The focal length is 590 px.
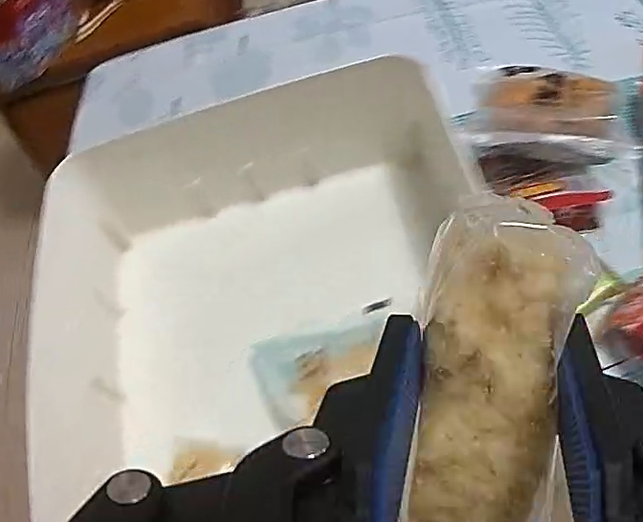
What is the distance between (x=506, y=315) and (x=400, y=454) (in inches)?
1.50

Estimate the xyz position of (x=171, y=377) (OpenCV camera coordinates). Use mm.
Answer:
(-94, 72, 352)

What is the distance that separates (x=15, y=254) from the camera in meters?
1.38

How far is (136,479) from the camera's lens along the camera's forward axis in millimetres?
82

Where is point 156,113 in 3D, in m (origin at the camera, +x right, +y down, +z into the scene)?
(-0.149, -0.122, 0.492)

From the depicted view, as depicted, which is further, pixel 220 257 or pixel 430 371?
pixel 220 257

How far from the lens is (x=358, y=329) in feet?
1.02

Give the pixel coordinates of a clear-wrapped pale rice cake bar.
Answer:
(491,380)

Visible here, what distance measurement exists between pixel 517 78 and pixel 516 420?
0.31 m

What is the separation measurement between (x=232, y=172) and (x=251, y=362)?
0.403 ft

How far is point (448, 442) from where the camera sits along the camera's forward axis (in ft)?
0.37

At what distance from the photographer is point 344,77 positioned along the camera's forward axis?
1.112 feet

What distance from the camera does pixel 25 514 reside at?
1.02 m

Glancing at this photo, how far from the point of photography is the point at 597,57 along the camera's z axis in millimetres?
414

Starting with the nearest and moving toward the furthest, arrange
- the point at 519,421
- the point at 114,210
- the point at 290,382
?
the point at 519,421
the point at 290,382
the point at 114,210

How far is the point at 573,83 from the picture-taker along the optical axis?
1.158 feet

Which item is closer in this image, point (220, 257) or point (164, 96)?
point (220, 257)

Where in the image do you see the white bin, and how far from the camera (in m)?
[249, 131], 0.359 m

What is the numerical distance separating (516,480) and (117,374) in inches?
11.71
